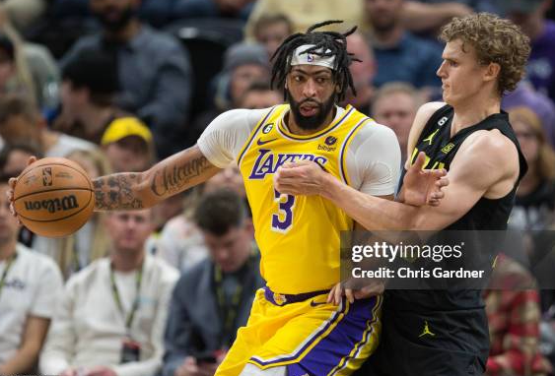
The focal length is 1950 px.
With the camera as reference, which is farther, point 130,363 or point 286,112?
point 130,363

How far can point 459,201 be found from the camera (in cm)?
977

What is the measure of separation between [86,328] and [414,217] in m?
5.38

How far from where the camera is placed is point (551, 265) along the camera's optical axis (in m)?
14.8

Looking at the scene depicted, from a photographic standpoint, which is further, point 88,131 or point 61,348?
point 88,131

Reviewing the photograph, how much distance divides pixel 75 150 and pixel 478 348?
6.69 m

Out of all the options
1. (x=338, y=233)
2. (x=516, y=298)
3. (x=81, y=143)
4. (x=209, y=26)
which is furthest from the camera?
(x=209, y=26)

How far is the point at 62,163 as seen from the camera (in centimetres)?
1068

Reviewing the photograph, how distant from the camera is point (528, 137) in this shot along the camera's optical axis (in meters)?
16.8

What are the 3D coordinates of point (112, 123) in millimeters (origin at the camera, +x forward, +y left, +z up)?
(17579, 1482, 581)

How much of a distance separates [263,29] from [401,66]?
1.43 m

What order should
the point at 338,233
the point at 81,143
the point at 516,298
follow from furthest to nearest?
the point at 81,143 > the point at 516,298 > the point at 338,233

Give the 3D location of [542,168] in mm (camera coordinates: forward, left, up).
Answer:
(16748, -2276, 165)

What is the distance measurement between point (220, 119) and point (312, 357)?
4.95ft

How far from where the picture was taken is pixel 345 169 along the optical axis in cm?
1003

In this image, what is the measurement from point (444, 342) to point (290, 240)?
3.22ft

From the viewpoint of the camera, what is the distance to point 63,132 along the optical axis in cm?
1851

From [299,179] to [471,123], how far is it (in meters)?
1.19

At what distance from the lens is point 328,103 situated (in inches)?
398

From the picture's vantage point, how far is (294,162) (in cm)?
972

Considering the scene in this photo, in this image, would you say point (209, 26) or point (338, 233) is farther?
point (209, 26)

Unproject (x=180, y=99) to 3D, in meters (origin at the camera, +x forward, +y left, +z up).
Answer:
(19.35, 0.96, 0.87)

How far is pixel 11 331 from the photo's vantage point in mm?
14687
